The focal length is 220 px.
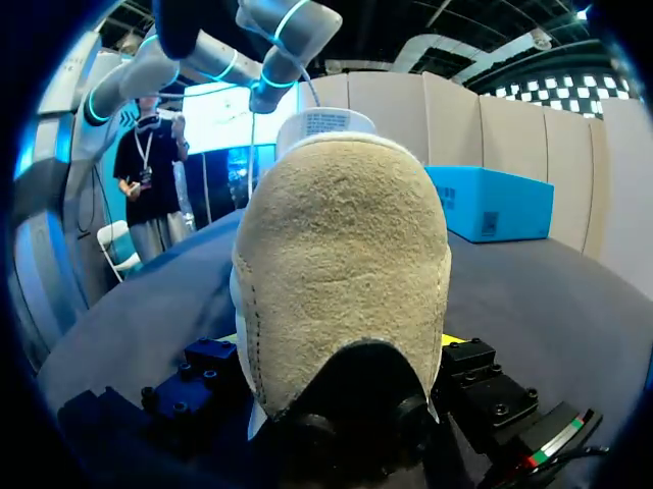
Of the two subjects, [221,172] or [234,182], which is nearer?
[221,172]

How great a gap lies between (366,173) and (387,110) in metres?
1.95

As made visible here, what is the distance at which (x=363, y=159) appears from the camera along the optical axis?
6.3 cm

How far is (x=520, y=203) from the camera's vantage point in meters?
0.33

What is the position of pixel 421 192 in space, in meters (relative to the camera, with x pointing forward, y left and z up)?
(0.069, -0.028, 0.020)

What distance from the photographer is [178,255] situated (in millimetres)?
344

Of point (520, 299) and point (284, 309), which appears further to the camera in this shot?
point (520, 299)

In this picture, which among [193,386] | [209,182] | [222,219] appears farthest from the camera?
[209,182]

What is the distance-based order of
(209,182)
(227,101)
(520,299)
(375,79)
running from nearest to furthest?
(520,299) < (227,101) < (375,79) < (209,182)

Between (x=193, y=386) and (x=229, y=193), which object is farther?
(x=229, y=193)

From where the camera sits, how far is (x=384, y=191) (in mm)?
64

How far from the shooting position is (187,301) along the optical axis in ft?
0.66

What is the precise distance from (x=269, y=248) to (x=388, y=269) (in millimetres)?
37

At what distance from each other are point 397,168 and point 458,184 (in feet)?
1.29

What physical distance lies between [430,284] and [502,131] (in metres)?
2.50

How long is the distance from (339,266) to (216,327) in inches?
6.55

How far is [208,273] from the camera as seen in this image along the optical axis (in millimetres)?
268

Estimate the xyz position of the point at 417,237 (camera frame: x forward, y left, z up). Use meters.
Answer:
(0.067, -0.025, 0.004)

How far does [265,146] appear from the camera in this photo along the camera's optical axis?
64.74 inches

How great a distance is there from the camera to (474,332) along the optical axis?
145mm

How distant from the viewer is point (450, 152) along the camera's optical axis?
1622mm

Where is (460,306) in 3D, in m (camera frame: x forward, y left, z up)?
(0.184, -0.118, -0.055)

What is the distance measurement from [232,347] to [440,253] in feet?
0.32
